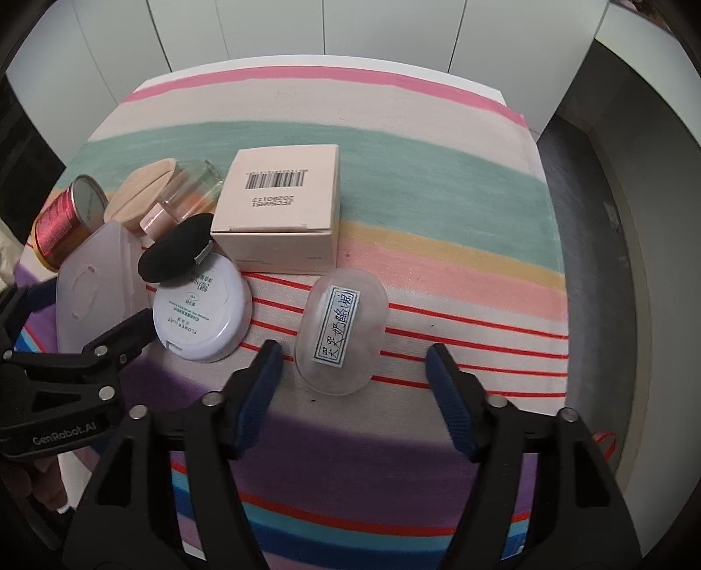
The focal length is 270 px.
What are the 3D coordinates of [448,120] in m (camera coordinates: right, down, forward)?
(0.084, -0.135, 0.197)

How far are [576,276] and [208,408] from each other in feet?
3.19

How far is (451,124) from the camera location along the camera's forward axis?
19.4cm

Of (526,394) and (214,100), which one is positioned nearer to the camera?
(526,394)

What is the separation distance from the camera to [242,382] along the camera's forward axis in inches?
3.29

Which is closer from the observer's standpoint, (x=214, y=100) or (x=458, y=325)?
(x=458, y=325)

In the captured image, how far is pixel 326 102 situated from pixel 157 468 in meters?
0.26

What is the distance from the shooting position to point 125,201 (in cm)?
13.7

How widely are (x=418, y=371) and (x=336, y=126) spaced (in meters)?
0.18

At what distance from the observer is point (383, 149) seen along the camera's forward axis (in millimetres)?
178

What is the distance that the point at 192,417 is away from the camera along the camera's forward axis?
0.06 meters

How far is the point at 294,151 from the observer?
116 millimetres

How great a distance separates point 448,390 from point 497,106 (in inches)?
11.23

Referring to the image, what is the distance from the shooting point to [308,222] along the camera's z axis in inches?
4.00

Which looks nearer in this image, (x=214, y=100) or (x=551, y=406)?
(x=551, y=406)

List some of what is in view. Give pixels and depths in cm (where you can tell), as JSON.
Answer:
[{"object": "striped cloth", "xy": [438, 197], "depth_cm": 16.3}, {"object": "black powder puff", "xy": [175, 254], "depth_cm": 11.0}, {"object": "clear oval case", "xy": [342, 331]}]

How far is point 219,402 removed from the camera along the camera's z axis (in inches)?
2.78

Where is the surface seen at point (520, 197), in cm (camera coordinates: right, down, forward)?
(12.7, -5.9, 16.8)
